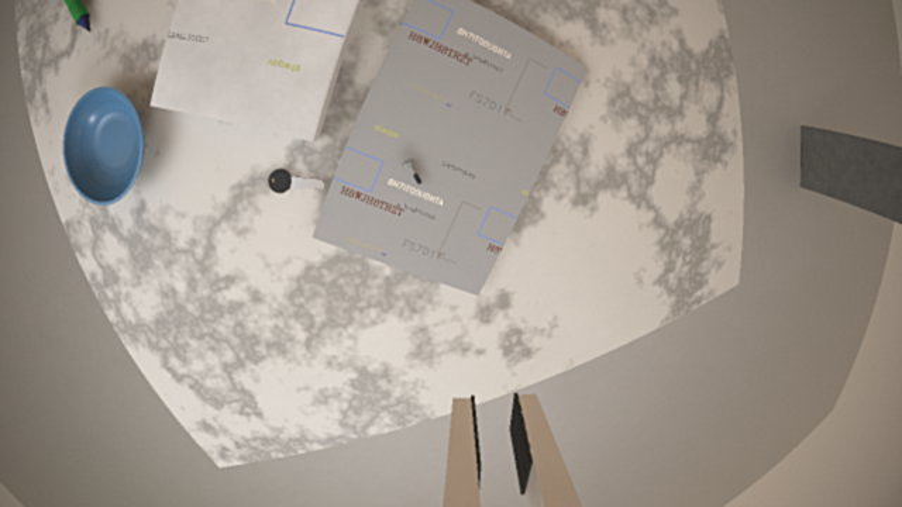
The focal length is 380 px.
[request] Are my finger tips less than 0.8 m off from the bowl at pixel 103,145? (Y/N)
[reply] Y
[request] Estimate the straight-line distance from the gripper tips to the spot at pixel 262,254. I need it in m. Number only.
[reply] 0.248
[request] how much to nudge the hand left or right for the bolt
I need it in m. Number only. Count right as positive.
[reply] -0.037
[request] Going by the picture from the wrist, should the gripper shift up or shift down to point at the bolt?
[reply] up
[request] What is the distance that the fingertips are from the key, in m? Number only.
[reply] 0.233
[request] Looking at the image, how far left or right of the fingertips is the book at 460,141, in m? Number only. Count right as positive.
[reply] -0.002
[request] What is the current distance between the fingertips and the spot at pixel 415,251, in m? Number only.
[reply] 0.200
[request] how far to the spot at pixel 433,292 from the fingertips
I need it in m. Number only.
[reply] 0.218
